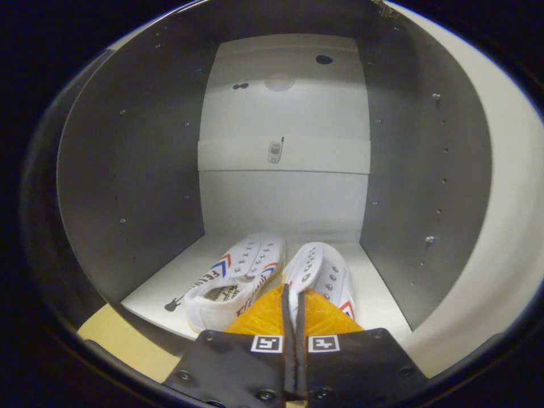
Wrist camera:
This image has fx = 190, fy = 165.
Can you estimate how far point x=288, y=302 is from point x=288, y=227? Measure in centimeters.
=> Roughly 27cm in a straight line.
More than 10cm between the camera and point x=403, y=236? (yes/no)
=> yes
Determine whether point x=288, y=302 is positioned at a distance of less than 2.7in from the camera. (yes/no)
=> no
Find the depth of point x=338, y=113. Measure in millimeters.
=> It's roughly 303mm from the lens.
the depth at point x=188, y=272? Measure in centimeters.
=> Around 24cm.
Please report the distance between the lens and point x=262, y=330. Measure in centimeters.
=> It's roughly 8cm from the lens.
